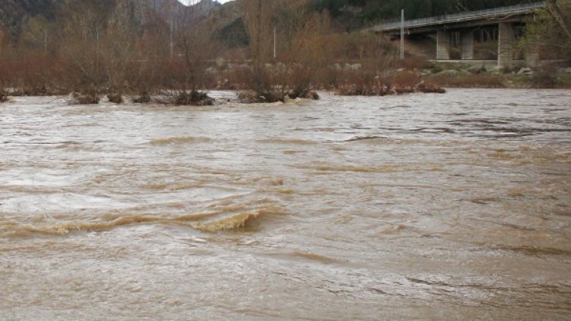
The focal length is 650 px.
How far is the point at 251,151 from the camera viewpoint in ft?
43.5

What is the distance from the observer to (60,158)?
39.7 ft

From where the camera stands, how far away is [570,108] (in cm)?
2595

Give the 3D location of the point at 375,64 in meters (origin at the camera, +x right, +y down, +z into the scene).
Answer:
(5.15, -5.46, 36.78)

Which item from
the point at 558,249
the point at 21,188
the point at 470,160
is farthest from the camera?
the point at 470,160

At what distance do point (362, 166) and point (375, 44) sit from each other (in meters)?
44.9

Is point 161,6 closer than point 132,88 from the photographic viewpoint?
No

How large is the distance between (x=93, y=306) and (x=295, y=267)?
178 centimetres

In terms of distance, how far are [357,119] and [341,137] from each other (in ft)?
18.5

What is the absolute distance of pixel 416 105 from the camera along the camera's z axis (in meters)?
28.6

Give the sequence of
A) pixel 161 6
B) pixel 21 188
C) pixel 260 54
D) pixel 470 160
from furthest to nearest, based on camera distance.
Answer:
pixel 161 6
pixel 260 54
pixel 470 160
pixel 21 188

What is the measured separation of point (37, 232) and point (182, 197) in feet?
7.00

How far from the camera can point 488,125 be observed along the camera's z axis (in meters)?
19.2

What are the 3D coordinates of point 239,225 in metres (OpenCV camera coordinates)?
(-0.51, 0.72, 7.13)

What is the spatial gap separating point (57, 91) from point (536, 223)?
31.4 meters

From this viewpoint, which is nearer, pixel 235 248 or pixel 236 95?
pixel 235 248

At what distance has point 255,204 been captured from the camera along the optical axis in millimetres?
8148

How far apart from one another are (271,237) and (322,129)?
11.6 meters

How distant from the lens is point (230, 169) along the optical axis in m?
10.8

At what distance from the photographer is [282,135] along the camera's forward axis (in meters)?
16.3

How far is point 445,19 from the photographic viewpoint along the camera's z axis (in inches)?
3110

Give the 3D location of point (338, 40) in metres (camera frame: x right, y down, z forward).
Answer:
(4.15, -9.47, 50.94)

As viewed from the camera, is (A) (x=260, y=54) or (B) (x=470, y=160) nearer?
(B) (x=470, y=160)
